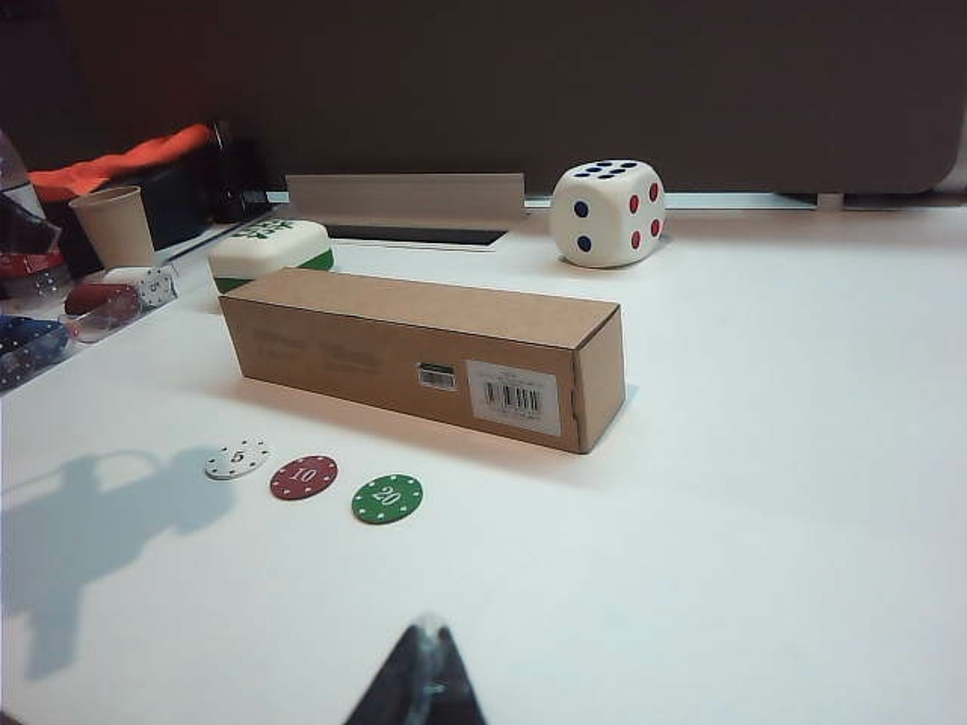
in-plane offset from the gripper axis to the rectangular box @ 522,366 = 20 millimetres to the right / 120 millimetres down.
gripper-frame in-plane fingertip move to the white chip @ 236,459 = 156 millimetres to the left / 195 millimetres down.
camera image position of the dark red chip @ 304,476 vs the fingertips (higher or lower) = Higher.
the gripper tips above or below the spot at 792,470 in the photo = Below.
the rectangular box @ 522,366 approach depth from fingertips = 261 millimetres.
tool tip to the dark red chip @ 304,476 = 323 millimetres.
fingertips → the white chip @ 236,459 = 366 millimetres.
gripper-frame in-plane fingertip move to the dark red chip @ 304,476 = 106 millimetres to the left / 186 millimetres down.
